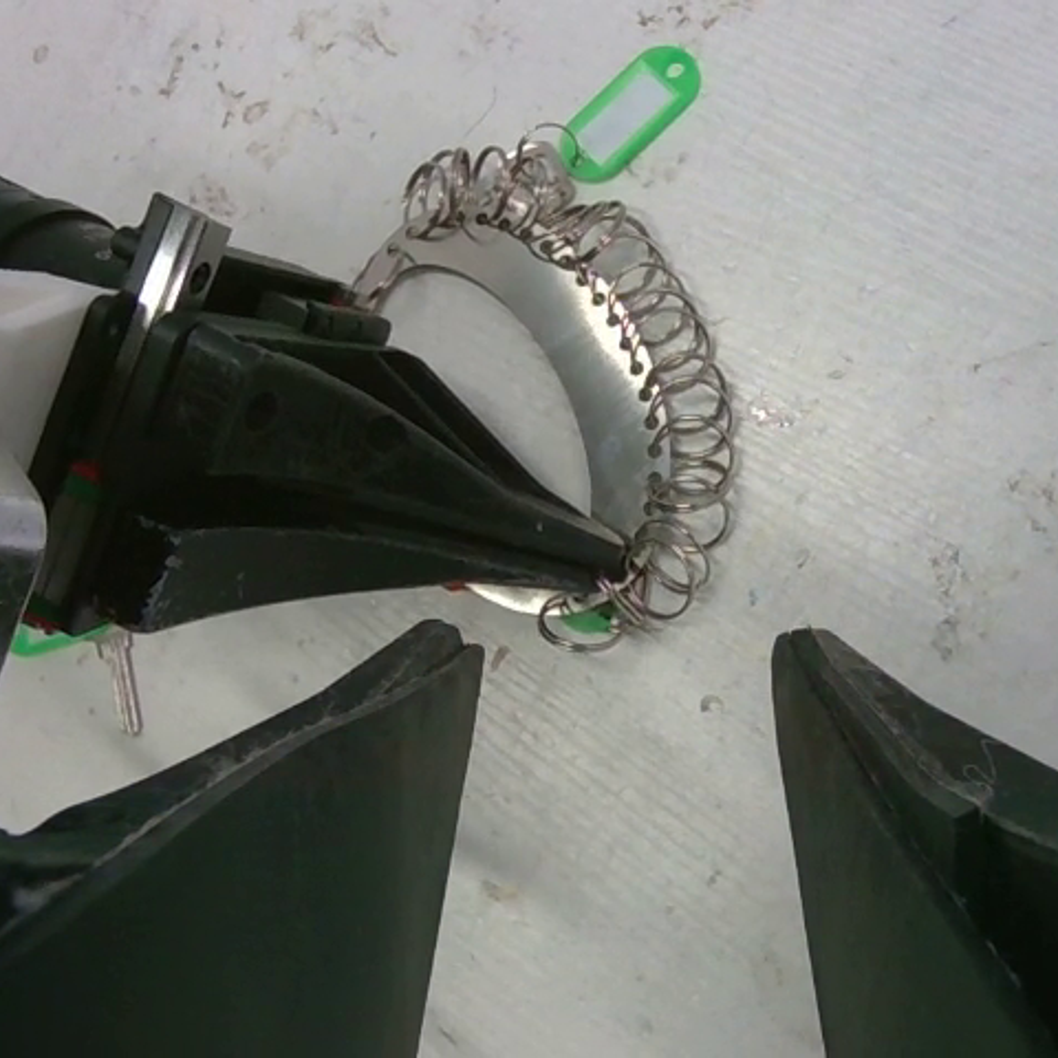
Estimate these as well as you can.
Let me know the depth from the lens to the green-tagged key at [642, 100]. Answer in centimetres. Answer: 28.5 centimetres
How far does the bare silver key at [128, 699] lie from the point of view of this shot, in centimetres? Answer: 30.6 centimetres
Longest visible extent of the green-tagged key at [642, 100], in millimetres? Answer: 49 millimetres
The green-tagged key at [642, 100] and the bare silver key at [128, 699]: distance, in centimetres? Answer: 24.7 centimetres
